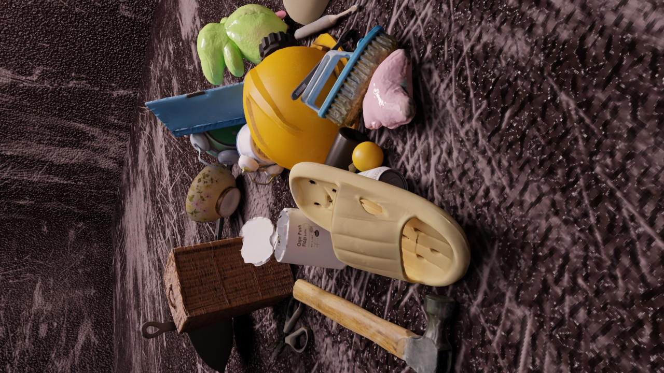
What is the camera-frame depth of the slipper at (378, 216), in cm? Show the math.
Edges: (292, 195), (470, 252)
Actual span parallel to the image plane ~ 20.7 cm
Apparent span = sqrt((470 - 292)**2 + (252 - 195)**2) = 187 px
Focal length ~ 480 px
Distance from the camera = focal length * actual span / apparent span = 480 * 20.7 / 187 = 53.1 cm
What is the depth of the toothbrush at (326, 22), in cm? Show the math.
Edges: (294, 35), (358, 9)
Actual span parallel to the image plane ~ 11.3 cm
Apparent span = sqrt((358 - 294)**2 + (35 - 9)**2) = 69 px
Distance from the camera = focal length * actual span / apparent span = 480 * 11.3 / 69 = 78.6 cm
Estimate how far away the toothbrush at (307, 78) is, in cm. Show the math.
Edges: (353, 29), (291, 98)
Actual span parallel to the image plane ~ 13.1 cm
Apparent span = sqrt((353 - 291)**2 + (98 - 29)**2) = 93 px
Distance from the camera = focal length * actual span / apparent span = 480 * 13.1 / 93 = 67.6 cm
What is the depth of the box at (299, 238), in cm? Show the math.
Edges: (243, 260), (345, 264)
Actual span parallel to the image plane ~ 14.3 cm
Apparent span = sqrt((345 - 243)**2 + (264 - 260)**2) = 102 px
Distance from the camera = focal length * actual span / apparent span = 480 * 14.3 / 102 = 67.3 cm
